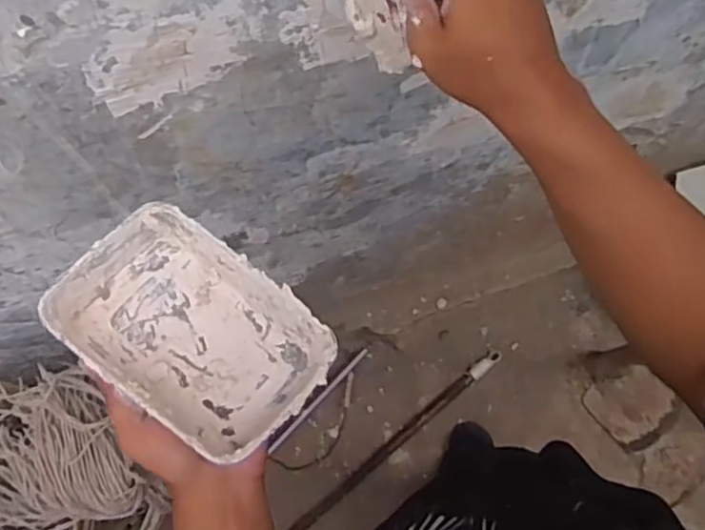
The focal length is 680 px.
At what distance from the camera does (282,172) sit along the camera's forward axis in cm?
75.9

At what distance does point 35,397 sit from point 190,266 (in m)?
0.414

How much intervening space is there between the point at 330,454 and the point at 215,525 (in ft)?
3.663

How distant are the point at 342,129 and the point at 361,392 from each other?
947 mm

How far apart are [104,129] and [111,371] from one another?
247mm

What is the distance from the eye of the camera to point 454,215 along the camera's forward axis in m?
1.097

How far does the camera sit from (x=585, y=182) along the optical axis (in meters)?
0.415

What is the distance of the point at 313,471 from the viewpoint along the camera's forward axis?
1524 mm

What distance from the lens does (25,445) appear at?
30.01 inches

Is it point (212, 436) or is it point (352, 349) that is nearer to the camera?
point (212, 436)

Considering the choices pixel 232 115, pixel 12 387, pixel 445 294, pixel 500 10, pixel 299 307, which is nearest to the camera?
pixel 500 10

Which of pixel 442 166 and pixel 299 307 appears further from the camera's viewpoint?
pixel 442 166

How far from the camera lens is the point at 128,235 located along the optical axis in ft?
1.544

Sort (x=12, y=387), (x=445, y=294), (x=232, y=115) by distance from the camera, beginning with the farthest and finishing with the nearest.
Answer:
1. (x=445, y=294)
2. (x=12, y=387)
3. (x=232, y=115)

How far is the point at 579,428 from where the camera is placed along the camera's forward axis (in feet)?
5.093

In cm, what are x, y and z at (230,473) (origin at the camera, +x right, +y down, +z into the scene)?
(-8.0, 13.7, 44.9)

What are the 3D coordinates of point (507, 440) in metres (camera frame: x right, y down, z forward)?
(0.355, 0.403, 1.566)

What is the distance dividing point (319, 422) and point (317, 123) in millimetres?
995

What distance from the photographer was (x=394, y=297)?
58.08 inches

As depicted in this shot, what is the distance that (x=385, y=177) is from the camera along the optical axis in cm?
86.9

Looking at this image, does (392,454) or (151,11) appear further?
(392,454)

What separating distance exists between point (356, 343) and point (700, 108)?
86.7cm

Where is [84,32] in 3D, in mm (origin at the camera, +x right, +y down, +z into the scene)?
(-187, -162, 477)
